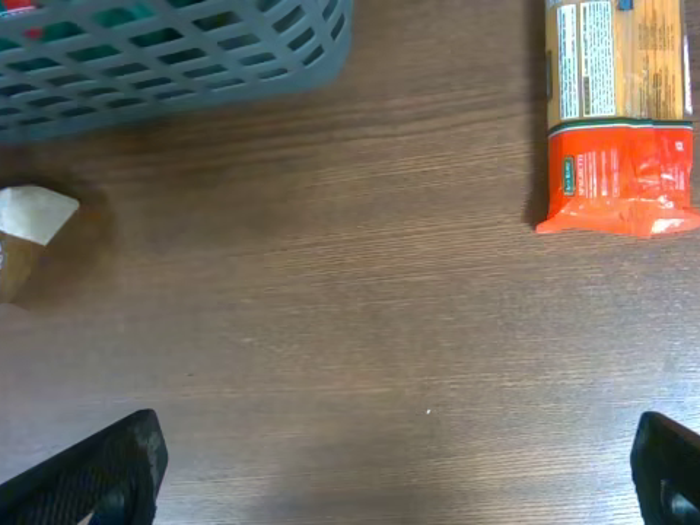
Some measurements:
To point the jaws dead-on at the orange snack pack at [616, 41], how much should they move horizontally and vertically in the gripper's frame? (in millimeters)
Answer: Move 133 mm to the right and 75 mm up.
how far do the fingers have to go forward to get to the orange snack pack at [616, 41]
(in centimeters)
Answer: 25.3 cm more.
